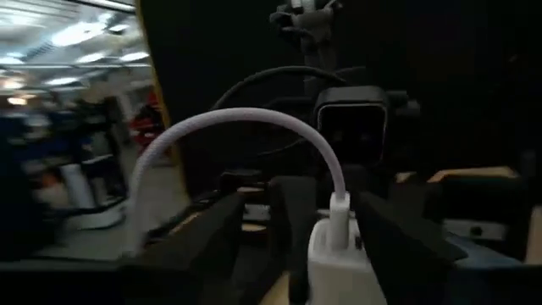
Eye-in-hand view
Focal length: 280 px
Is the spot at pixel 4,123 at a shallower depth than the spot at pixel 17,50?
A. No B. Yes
B
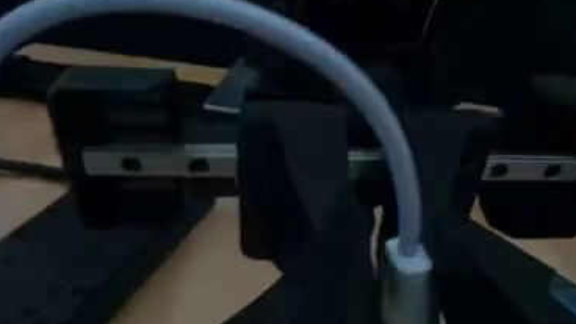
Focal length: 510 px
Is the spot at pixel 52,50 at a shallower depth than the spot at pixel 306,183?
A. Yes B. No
B
